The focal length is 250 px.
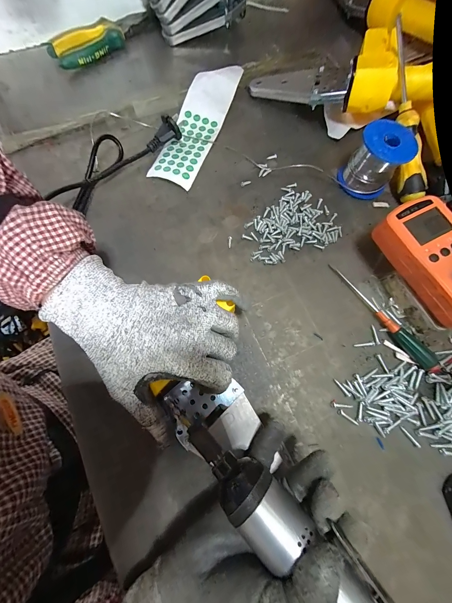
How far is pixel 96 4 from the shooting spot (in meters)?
0.368

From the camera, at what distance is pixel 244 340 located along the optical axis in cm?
27.5

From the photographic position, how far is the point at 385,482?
241 millimetres

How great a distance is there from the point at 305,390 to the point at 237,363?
3.00 inches

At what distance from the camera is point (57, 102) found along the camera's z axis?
1.228 ft

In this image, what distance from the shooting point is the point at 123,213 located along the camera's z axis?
12.15 inches

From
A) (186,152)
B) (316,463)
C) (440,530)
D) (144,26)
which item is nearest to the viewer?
(316,463)

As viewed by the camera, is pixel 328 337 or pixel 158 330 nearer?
pixel 158 330

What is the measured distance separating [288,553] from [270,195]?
341 millimetres

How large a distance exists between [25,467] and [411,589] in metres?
0.352

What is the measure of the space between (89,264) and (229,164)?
23.3 centimetres

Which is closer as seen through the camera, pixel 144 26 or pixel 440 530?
pixel 440 530

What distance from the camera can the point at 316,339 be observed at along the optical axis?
0.908ft

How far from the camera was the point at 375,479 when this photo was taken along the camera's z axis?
241 mm

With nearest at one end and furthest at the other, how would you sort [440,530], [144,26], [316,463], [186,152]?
[316,463], [440,530], [186,152], [144,26]

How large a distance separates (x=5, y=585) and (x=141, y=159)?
1.384 feet

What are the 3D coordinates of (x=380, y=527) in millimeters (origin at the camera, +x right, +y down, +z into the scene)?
(141, 207, 229)

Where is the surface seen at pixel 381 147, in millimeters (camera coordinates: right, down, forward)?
(173, -172, 279)

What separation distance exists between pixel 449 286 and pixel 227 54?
467mm

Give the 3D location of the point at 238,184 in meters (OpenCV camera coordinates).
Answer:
(0.017, -0.153, 0.327)

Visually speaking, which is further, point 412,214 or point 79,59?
point 79,59

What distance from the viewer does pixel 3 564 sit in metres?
0.198

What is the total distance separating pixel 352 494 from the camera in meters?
0.237
